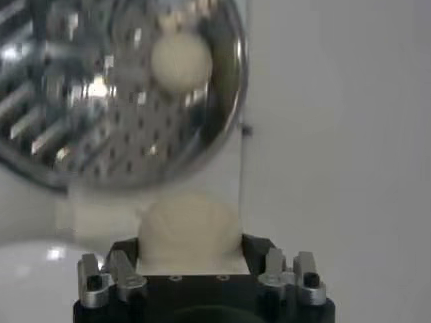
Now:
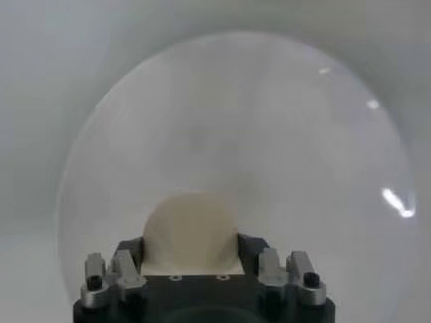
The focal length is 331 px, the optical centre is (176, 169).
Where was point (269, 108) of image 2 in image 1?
[49, 269]
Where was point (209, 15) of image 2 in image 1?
[9, 209]
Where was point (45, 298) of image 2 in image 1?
out of view
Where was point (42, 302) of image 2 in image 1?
out of view
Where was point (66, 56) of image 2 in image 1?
out of view
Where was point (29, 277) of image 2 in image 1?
out of view
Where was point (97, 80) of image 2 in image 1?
out of view
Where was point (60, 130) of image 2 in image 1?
out of view
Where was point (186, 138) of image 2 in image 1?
out of view
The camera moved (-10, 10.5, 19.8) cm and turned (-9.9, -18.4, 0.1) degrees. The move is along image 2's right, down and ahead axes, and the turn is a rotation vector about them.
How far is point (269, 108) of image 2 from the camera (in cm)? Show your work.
Match in image 1: (49, 269)
Lens distortion: small
With the camera's turn undone = (49, 269) rotated by (9.9, 18.4, -0.1) degrees = (164, 204)
Parallax in x = 164 - 269 = -105 px
Pixels from centre = 164 - 176 = -12 px
Depth = (focal length × move right - pixels from centre × move ahead) / parallax = (331 × (-10) - (-12) × 19.8) / (-105) = (-3310 - (-237.6)) / (-105) = -3072.4 / (-105) = 29.3 cm
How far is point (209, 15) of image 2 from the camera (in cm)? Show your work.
Match in image 1: (9, 209)
Lens distortion: small
With the camera's turn undone = (9, 209) rotated by (9.9, 18.4, -0.1) degrees = (128, 150)
Parallax in y = 150 - 15 = 135 px
Pixels from centre = 150 - 169 = -19 px
Depth = (focal length × move down - pixels from centre × move ahead) / parallax = (331 × 10.5 - (-19) × 19.8) / 135 = (3475.5 - (-376.2)) / 135 = 3851.7 / 135 = 28.5 cm
